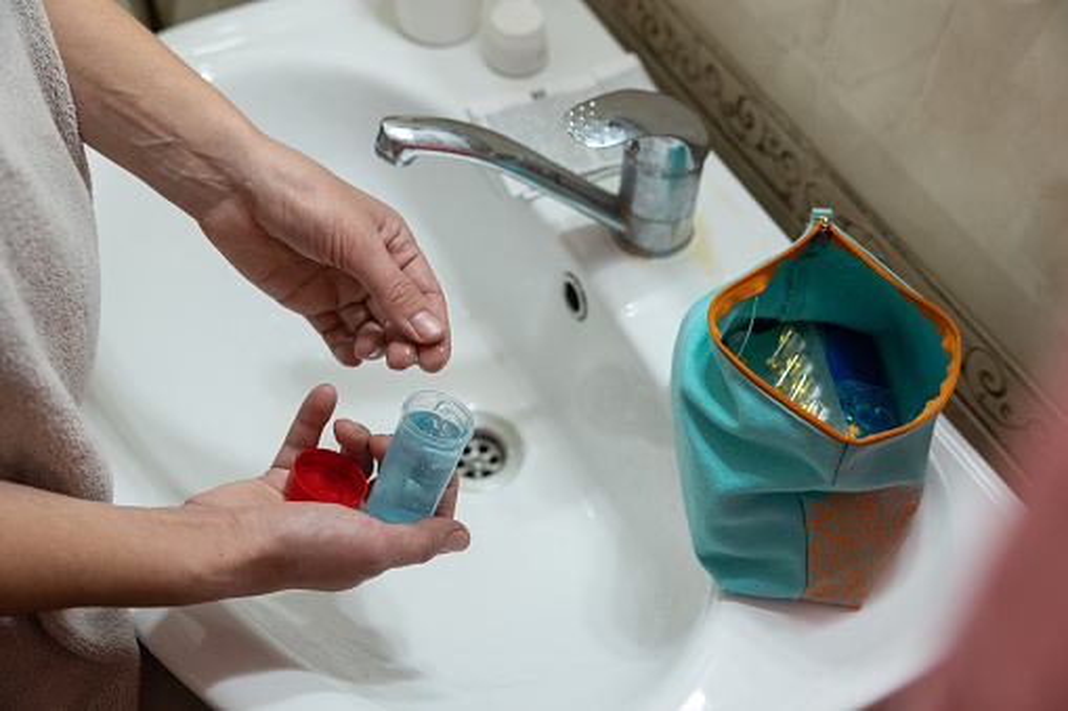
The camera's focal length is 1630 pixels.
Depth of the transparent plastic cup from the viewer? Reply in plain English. The transparent plastic cup has a depth from the camera of 79.6cm.
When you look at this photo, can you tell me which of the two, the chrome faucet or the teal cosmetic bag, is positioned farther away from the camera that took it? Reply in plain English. Of the chrome faucet and the teal cosmetic bag, the more remote from the camera is the chrome faucet.
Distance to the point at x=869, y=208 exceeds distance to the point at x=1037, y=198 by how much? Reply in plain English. Relative to the camera, the point at x=869, y=208 is deeper than the point at x=1037, y=198 by 12.0cm.
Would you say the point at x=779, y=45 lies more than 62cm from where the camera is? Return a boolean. True
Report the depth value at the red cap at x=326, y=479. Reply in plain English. The red cap at x=326, y=479 lies at roughly 81.8cm from the camera.
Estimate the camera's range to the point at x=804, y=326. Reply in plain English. Along the camera's viewing axis, the point at x=804, y=326 is 83.5cm out.
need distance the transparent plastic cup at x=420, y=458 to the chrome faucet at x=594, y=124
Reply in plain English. A string stretched from the transparent plastic cup at x=420, y=458 to the chrome faucet at x=594, y=124 would measure 19.3cm.
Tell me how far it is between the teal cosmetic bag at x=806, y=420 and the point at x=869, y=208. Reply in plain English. The estimated distance from the point at x=869, y=208 to the teal cosmetic bag at x=806, y=420 is 22.9cm.
